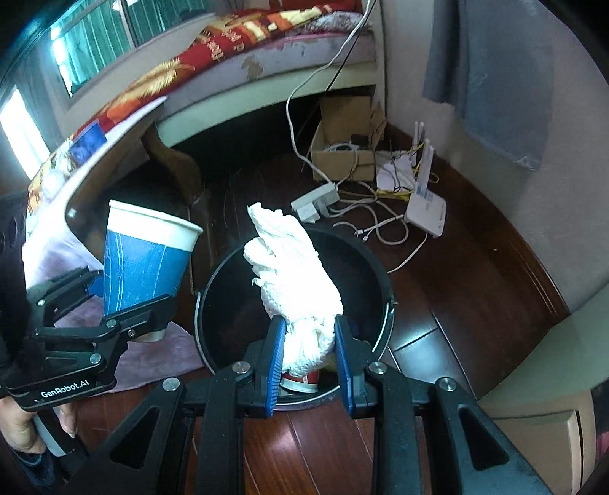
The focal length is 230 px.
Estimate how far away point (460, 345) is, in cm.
40.0
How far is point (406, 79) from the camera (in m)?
0.551
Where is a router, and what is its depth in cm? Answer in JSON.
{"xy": [426, 205], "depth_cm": 55.9}
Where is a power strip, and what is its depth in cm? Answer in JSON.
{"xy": [315, 200], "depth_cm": 61.7}
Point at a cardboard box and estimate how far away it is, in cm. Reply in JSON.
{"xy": [344, 152], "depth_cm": 63.4}
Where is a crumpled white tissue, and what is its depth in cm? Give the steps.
Position in the image: (293, 274)
Edge pixels: (262, 303), (335, 284)
Size in pixels = √((335 − 262)² + (303 − 284)²) = 75 px
True size ≈ 3.9 cm
Distance = focal length × true size ÷ size in pixels = 230 × 3.9 ÷ 75 = 12.0 cm
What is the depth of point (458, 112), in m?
0.334
